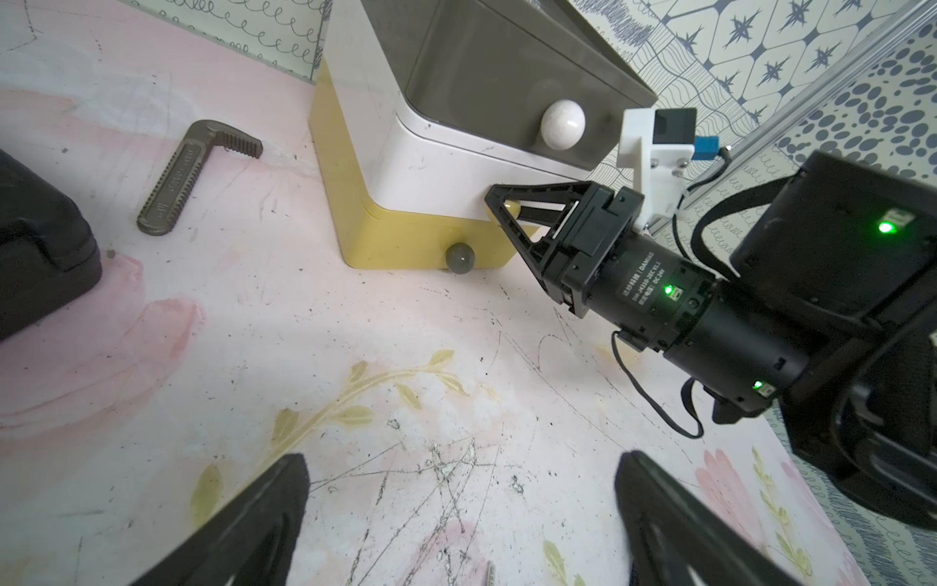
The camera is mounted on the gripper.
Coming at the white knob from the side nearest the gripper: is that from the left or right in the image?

Left.

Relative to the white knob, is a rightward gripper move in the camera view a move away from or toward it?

Toward.

